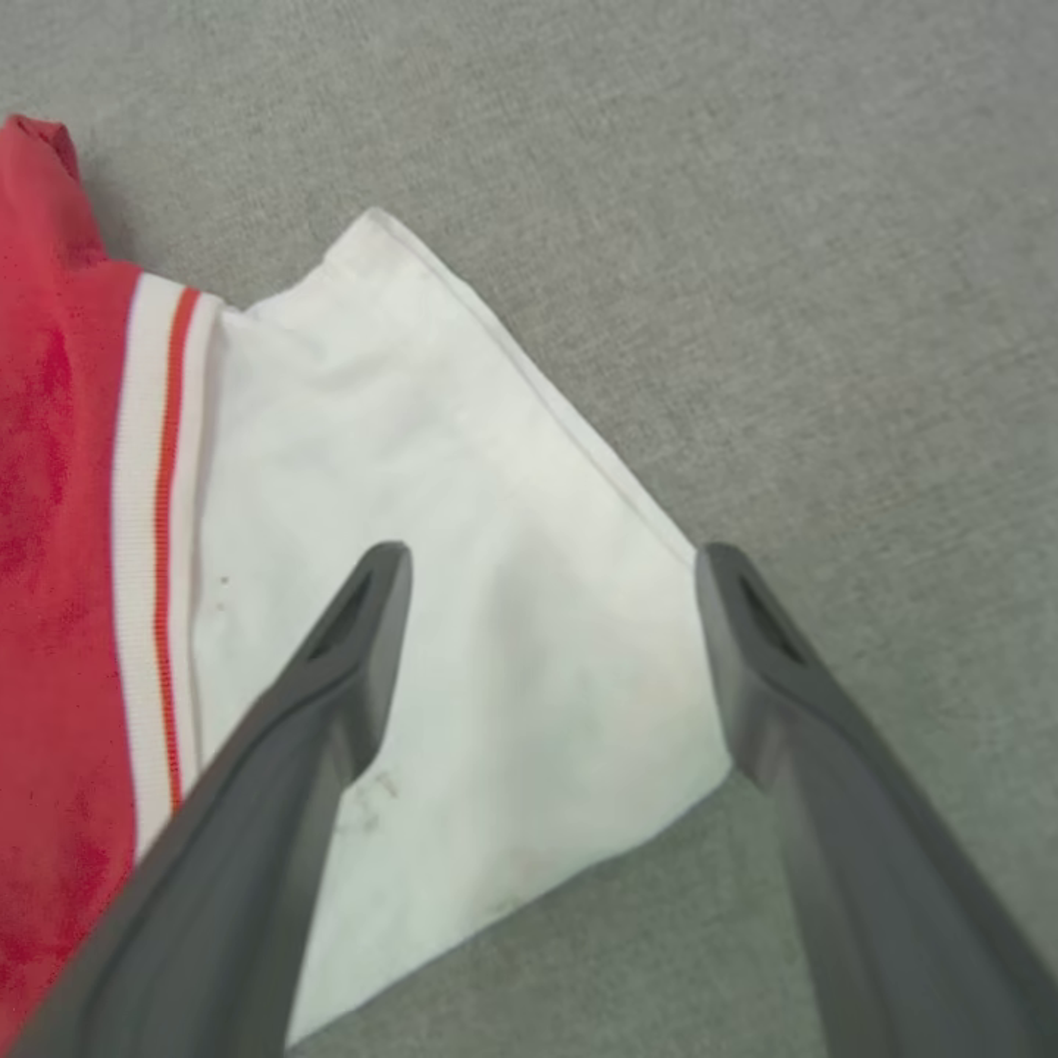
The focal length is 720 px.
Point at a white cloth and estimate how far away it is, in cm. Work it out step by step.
Pixel: (390, 428)
Opposite edges: (218, 319), (547, 889)
Span in the image = √((547 - 218)² + (889 - 319)²) = 658 px
True span ≈ 13.9 cm
Depth = focal length × true span / span in the image = 720 × 13.9 / 658 = 15.2 cm
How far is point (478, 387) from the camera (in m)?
0.15
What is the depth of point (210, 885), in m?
0.06
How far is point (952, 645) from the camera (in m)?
0.13
